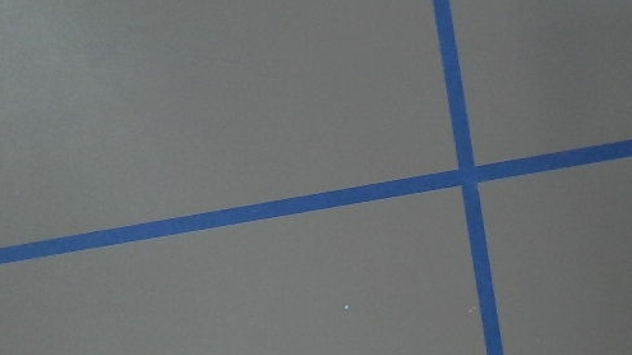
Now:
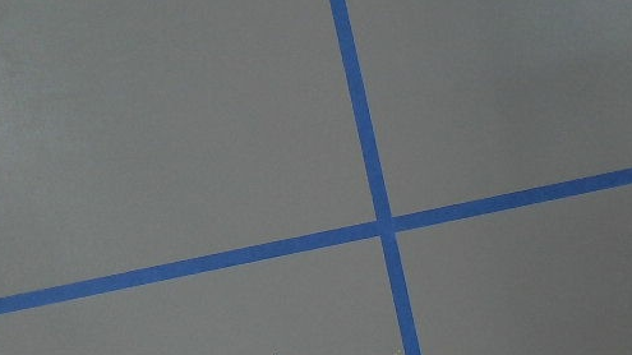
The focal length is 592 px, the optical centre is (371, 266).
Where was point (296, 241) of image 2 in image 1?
[373, 189]
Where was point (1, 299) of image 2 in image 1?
[76, 235]
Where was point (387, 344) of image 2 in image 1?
[463, 299]
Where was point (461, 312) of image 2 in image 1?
[543, 269]
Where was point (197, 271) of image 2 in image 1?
[270, 215]
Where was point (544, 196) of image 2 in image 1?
out of view
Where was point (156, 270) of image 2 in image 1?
[229, 212]
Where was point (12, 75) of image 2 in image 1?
[89, 7]
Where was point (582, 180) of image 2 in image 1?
out of view
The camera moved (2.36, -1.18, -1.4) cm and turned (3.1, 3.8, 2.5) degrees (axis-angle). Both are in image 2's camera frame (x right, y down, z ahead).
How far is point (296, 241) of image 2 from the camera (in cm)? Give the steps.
Match in image 1: (373, 189)
Lens distortion: small
Corrected for the turn = (373, 189) rotated by (-3.1, -3.8, -2.5) degrees = (331, 222)
Shift in x = 331 - 296 = 35 px
Pixels from centre = 331 - 371 = -40 px
Depth = (focal length * move right - pixels from centre * move ahead) / shift = (592 * 2.36 - (-40) * (-1.4)) / 35 = (1397.12 - 56) / 35 = 1341.12 / 35 = 38.3 cm
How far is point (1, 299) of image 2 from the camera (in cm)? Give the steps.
Match in image 1: (76, 235)
Lens distortion: small
Corrected for the turn = (76, 235) rotated by (-3.1, -3.8, -2.5) degrees = (25, 281)
Shift in x = 25 - 1 = 24 px
Pixels from centre = 25 - 371 = -346 px
Depth = (focal length * move right - pixels from centre * move ahead) / shift = (592 * 2.36 - (-346) * (-1.4)) / 24 = (1397.12 - 484.4) / 24 = 912.72 / 24 = 38.0 cm
